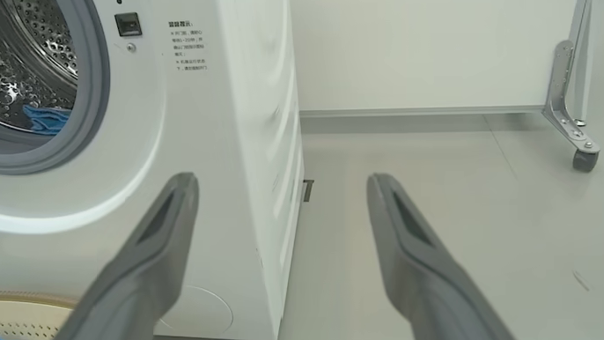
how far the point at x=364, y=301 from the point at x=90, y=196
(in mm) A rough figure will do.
It comes to 372 mm.
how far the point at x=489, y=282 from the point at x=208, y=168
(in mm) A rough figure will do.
It comes to 436 mm.
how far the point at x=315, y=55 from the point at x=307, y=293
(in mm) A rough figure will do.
It comes to 500 mm.
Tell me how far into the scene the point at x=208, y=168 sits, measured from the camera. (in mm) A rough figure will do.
Estimated at 383 mm.
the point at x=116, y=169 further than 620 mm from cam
No
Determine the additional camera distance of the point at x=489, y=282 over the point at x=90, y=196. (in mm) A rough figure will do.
Roughly 187 mm farther from the camera.
